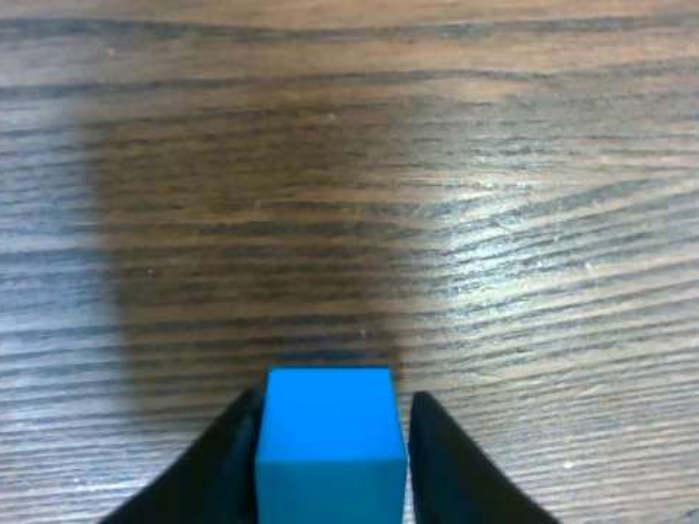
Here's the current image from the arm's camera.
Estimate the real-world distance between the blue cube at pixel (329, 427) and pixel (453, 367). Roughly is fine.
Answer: 3 centimeters
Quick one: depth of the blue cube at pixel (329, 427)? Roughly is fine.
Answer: 8 centimeters
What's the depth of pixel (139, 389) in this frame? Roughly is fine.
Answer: 10 centimeters
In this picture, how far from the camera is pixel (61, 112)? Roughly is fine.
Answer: 8 centimeters
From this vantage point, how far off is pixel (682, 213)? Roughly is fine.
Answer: 9 centimeters
